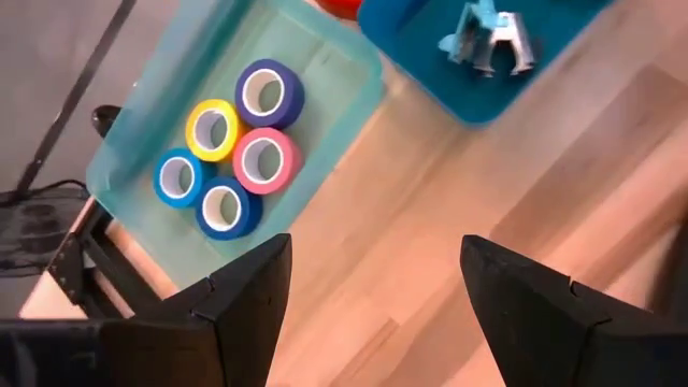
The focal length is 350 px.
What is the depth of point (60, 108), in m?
1.656
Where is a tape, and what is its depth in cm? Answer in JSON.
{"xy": [239, 152], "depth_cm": 32.6}
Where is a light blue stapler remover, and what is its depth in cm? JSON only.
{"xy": [489, 33], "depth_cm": 25.2}
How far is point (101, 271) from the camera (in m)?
0.390
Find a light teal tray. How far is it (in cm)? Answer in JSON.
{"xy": [130, 141], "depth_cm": 34.4}
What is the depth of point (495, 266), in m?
0.085
